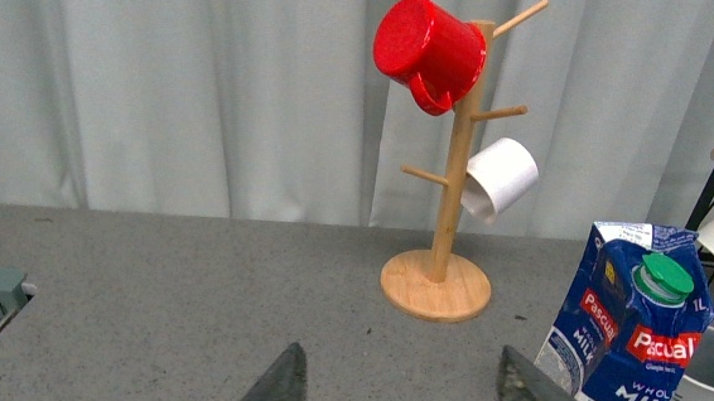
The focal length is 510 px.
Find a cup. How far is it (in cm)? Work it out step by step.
Position in the image: (432, 53)
Edges: (389, 12), (470, 87)
Size in the image = sqrt((470 - 389)^2 + (87 - 12)^2) = 110 px
Physical size: about 9.1 cm
Depth = focal length * physical size / size in the image = 510 * 9.1 / 110 = 42.2 cm
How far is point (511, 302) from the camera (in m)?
0.590
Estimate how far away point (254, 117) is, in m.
0.647
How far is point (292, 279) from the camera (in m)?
0.603
